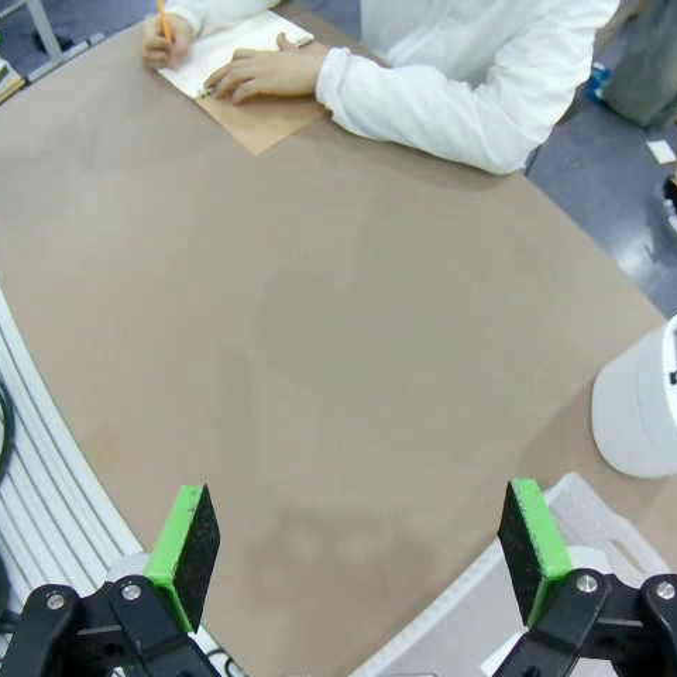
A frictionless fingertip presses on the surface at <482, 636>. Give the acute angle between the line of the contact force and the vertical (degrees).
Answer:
0°.
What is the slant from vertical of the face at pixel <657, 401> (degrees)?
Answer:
1°.
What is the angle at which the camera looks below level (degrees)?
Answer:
69°.
